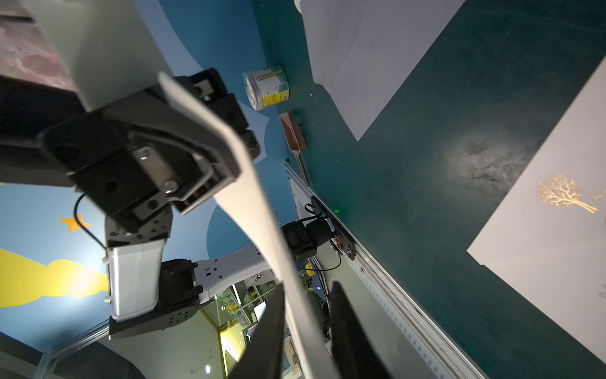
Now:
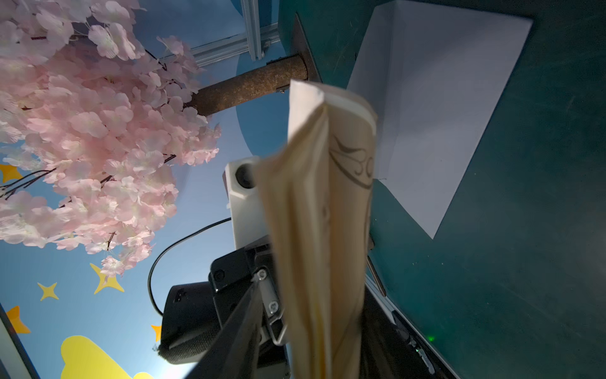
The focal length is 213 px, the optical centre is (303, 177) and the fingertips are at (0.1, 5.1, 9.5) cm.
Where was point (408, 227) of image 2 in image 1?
[340, 131]
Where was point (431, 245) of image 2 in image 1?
[355, 145]
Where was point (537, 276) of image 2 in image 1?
[417, 165]
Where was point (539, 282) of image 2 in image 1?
[416, 169]
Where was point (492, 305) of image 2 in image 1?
[384, 185]
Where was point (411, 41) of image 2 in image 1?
out of view
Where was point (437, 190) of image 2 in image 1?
[373, 101]
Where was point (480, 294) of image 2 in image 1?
[379, 179]
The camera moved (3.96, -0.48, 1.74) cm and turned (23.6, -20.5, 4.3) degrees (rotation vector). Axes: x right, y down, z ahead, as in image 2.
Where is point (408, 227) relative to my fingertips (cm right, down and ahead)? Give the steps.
Match in image 1: (340, 131)
Lens distortion: small, but non-square pixels can throw off triangulation
Depth ~ 30.4 cm
Right of the camera ~ 15.1 cm
Down from the camera ~ 6.7 cm
From the fingertips = (right, down, depth) - fingertips = (15.1, 6.7, 30.4) - (0.1, 5.1, 9.5) = (15.0, 1.6, 20.9) cm
Is that point where the fingertips would close? no
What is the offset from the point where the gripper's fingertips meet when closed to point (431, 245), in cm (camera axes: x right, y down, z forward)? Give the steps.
Match in image 1: (355, 145)
Lens distortion: small
Without the rotation = (355, 145) rotated by (-23.6, 20.5, -4.3) degrees = (452, 229)
Disparity in x = 452 - 431 = 21 px
Pixels from centre = 452 - 303 = 149 px
Depth = (focal length * move right - pixels from centre * move ahead) / disparity = (213 * 3.96 - 149 * 1.74) / 21 = (843.48 - 259.26) / 21 = 584.22 / 21 = 27.8 cm
Right of the camera ~ 16.7 cm
Down from the camera ~ 8.3 cm
From the fingertips = (right, down, depth) - fingertips = (16.7, 8.3, 27.8) - (0.1, 5.1, 9.5) = (16.6, 3.2, 18.3) cm
Is that point where the fingertips would close? no
